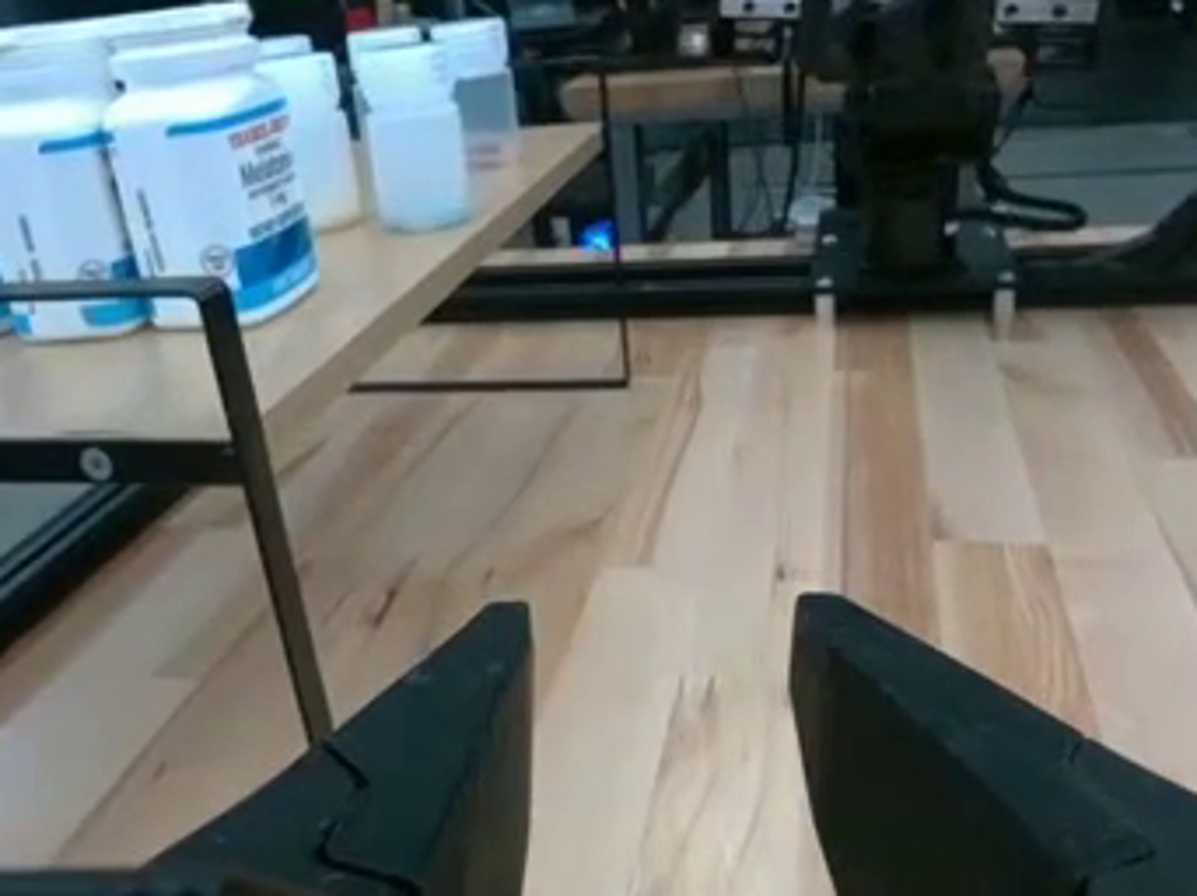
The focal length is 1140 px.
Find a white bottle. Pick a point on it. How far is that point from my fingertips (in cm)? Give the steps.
Where the fingertips would meet: at (658, 652), depth ~ 11.0 cm
White bottle: at (197, 120), depth ~ 28.1 cm
Forward = object depth - fingertip depth = 28.1 - 11.0 = 17.1 cm
Right of the fingertips ~ -9.9 cm
Down from the fingertips ~ -10.2 cm
Distance = sqrt(forward**2 + right**2 + down**2) = sqrt(17.1**2 + (-9.9)**2 + (-10.2)**2) = 22.2 cm
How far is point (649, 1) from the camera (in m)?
2.211
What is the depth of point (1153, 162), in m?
4.340
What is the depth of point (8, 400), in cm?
27.1
